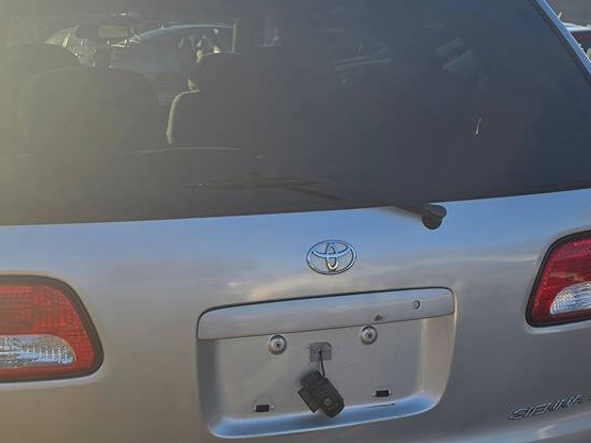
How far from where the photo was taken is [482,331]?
6.29 ft

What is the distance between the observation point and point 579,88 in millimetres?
2303

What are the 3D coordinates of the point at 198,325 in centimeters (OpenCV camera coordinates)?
(-19, 20, 170)

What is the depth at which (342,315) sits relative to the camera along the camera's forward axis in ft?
5.85

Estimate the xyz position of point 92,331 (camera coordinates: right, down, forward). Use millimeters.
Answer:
(-388, 209, 1659)

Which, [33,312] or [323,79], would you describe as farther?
[323,79]

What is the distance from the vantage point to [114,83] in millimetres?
2087

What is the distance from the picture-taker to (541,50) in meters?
2.33

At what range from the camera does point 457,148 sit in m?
2.02

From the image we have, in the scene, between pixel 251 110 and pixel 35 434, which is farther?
pixel 251 110

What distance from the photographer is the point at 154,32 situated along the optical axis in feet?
13.6

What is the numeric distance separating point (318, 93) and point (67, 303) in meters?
0.78

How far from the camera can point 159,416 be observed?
171 cm

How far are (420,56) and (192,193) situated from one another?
0.80 meters

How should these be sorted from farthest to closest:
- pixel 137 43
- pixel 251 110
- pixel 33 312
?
pixel 137 43 → pixel 251 110 → pixel 33 312

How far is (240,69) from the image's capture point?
213 centimetres

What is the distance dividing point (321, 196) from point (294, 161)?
0.11m

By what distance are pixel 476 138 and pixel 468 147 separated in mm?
46

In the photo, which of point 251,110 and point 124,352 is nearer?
point 124,352

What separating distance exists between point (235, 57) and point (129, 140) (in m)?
0.41

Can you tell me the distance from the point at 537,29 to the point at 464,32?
0.19 m

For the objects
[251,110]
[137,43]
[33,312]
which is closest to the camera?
[33,312]

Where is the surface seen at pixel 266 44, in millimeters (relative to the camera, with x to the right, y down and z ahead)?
(-76, -447, 2250)
